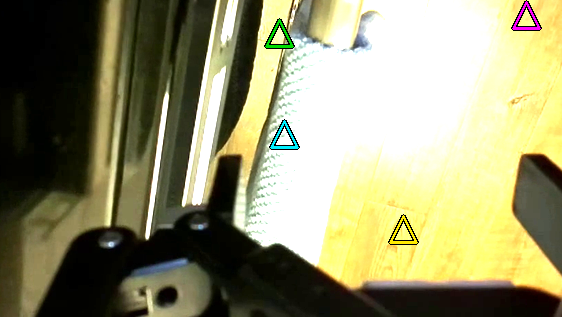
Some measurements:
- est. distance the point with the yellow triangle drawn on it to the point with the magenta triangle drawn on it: 56 centimeters
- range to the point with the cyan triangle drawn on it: 25 centimeters
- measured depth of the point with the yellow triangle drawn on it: 124 centimeters
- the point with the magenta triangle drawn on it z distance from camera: 100 centimeters
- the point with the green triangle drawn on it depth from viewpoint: 107 centimeters
